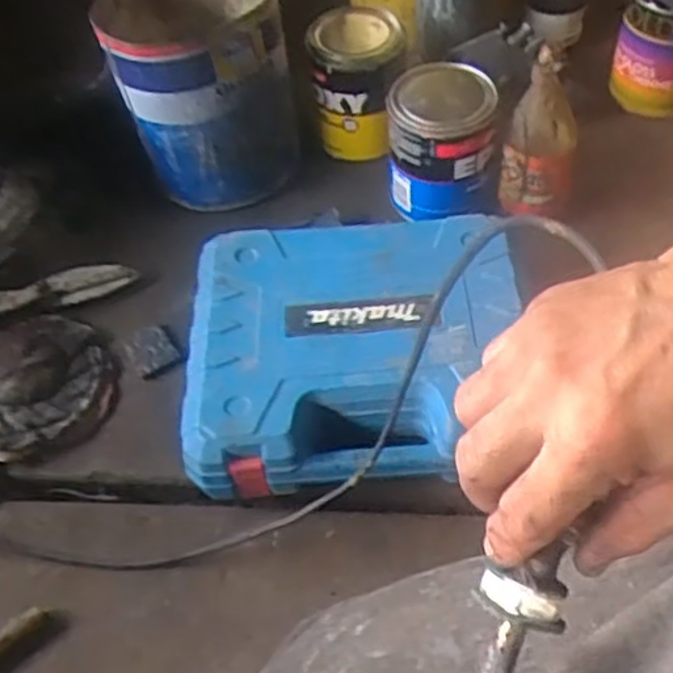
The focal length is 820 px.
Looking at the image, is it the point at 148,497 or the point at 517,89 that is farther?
the point at 517,89

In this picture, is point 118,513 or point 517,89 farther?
point 517,89

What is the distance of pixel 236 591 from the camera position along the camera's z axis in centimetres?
62.0

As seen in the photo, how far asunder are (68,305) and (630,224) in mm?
556

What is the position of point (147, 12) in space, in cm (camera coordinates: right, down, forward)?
(-19.0, -32.6, 82.2)

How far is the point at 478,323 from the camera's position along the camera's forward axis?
64.7 centimetres

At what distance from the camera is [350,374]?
0.63 m

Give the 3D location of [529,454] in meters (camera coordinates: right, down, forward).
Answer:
(0.068, 0.042, 0.288)

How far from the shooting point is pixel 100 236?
87.3 cm

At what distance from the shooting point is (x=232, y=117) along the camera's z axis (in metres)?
0.78

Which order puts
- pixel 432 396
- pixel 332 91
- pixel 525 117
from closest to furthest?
pixel 432 396 < pixel 525 117 < pixel 332 91

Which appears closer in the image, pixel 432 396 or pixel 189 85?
pixel 432 396

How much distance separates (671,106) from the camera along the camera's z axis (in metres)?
0.88

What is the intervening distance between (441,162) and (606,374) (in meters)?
0.52

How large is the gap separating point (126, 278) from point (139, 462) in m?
0.20

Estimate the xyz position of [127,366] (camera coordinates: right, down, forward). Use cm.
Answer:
(-18.9, 2.7, 74.3)

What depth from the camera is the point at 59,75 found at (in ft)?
2.83

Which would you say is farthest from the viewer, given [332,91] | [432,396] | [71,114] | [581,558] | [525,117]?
[71,114]

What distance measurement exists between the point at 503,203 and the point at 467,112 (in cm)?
9.3

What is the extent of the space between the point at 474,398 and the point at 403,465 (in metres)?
0.32

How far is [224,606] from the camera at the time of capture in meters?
0.61

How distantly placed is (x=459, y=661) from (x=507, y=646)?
0.311 feet

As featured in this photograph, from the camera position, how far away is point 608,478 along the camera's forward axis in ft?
0.85
